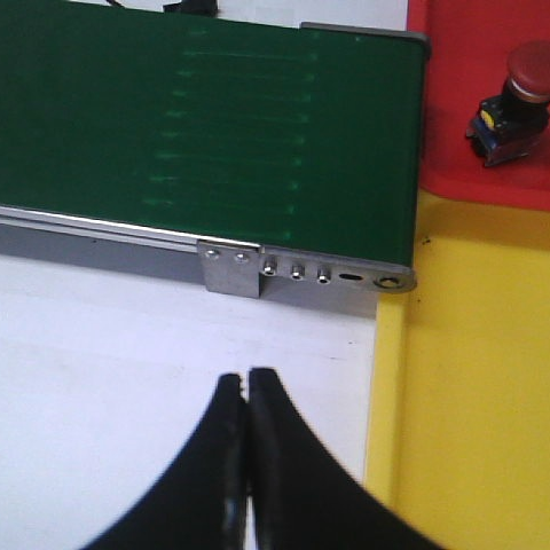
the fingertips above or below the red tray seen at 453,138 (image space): below
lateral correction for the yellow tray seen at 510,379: right
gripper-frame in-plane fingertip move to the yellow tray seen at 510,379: 14.7 cm right, then 10.4 cm down
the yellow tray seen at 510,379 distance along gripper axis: 18.0 cm
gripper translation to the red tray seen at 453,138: 13.8 cm right, then 1.4 cm up, then 29.6 cm forward
